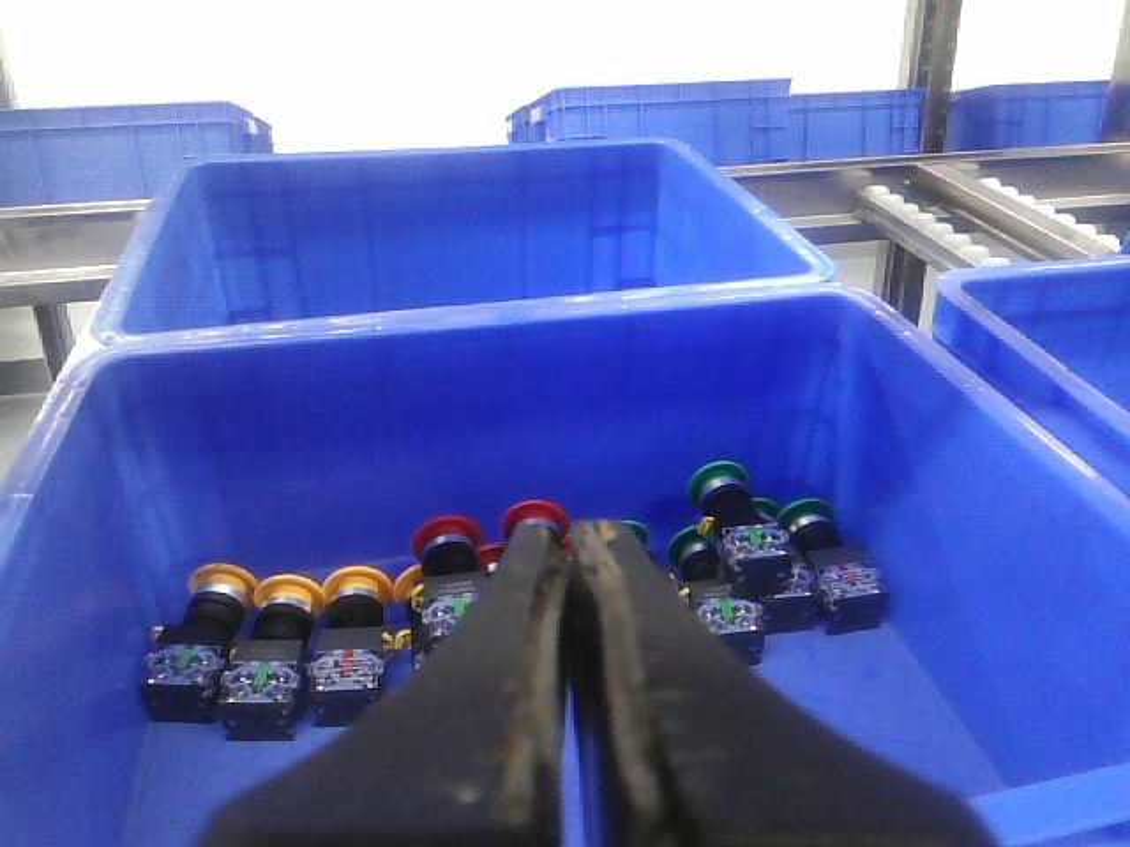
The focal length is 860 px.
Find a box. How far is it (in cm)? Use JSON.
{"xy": [269, 239], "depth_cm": 73.3}
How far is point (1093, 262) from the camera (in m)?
0.536
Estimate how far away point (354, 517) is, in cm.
50.2
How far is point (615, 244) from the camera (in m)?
0.801
